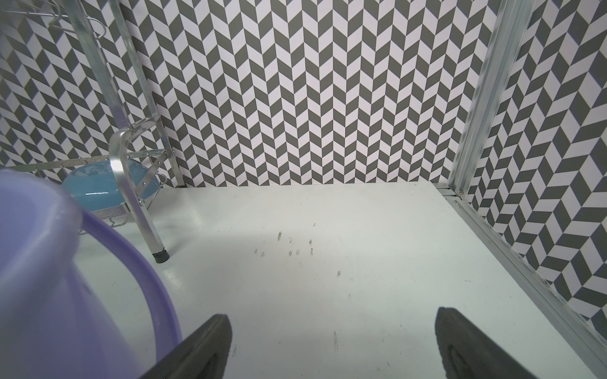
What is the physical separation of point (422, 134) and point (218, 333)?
471 millimetres

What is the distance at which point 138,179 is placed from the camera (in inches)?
12.78

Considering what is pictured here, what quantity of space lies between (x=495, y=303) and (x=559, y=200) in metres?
0.180

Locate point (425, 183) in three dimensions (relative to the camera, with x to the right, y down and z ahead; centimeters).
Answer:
(23.0, -3.3, 46.6)

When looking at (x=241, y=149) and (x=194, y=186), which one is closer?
(x=241, y=149)

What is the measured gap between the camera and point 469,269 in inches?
11.00

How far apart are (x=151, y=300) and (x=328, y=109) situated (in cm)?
38.9

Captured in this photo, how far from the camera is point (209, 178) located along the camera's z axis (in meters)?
0.482

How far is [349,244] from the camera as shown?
0.319 meters

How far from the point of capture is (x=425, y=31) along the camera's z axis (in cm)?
35.7

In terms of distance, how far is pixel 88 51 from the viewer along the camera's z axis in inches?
9.42

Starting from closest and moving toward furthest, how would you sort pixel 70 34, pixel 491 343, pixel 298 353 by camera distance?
pixel 491 343 → pixel 298 353 → pixel 70 34

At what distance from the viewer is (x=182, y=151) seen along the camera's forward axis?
45.4cm

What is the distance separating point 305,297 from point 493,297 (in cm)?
21.7

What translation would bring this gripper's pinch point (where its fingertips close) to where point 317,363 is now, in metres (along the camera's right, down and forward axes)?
(-0.004, 0.089, 0.097)

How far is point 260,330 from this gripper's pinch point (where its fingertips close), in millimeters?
156

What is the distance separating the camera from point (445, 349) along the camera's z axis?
0.268ft

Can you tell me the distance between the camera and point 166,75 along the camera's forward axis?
389 millimetres

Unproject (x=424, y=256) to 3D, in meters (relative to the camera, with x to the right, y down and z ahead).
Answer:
(0.146, 0.075, 0.298)

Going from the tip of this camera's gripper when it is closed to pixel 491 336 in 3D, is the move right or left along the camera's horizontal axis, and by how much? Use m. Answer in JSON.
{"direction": "right", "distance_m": 0.168}

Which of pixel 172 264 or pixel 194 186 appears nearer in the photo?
pixel 172 264

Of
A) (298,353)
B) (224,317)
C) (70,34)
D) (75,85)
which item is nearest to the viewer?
(224,317)

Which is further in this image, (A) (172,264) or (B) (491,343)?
(A) (172,264)

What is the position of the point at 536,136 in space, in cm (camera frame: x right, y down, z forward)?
(32.8, -9.0, 32.0)

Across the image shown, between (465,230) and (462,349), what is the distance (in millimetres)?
332

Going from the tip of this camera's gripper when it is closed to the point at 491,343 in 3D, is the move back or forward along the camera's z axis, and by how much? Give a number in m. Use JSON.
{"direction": "back", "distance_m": 0.025}

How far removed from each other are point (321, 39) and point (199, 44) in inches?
8.36
